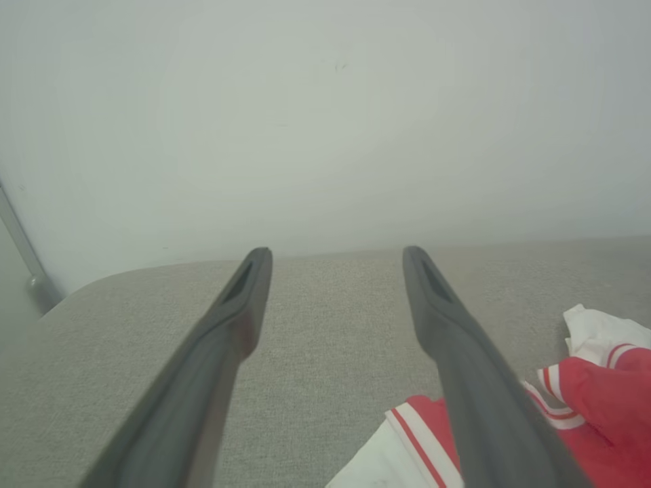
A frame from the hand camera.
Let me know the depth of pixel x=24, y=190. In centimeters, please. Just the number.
63.4

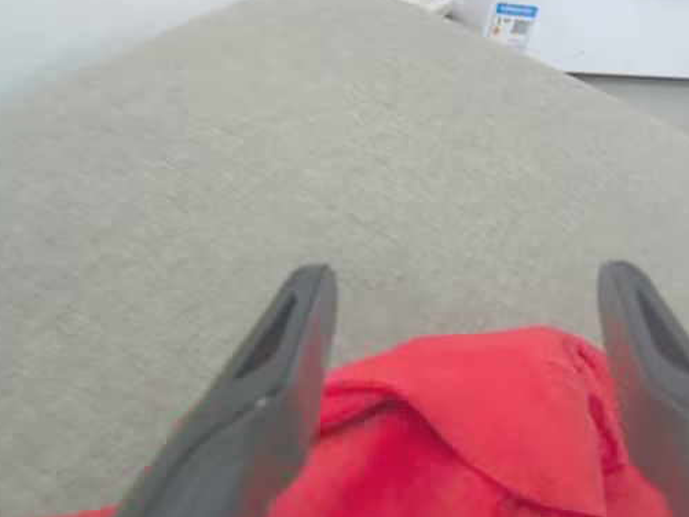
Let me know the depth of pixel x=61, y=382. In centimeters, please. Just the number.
25.1

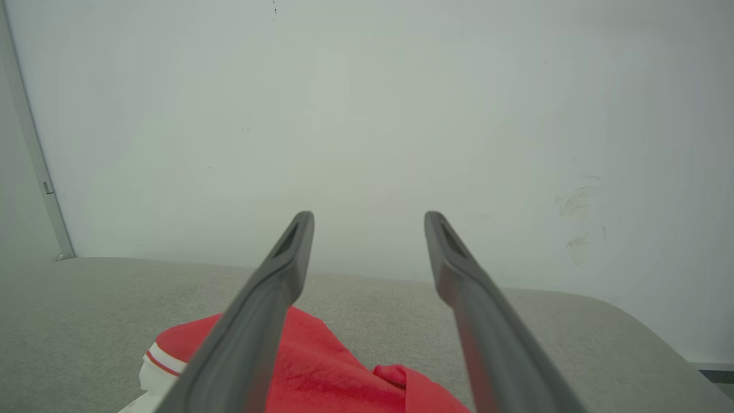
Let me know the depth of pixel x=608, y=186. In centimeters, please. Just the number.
56.2

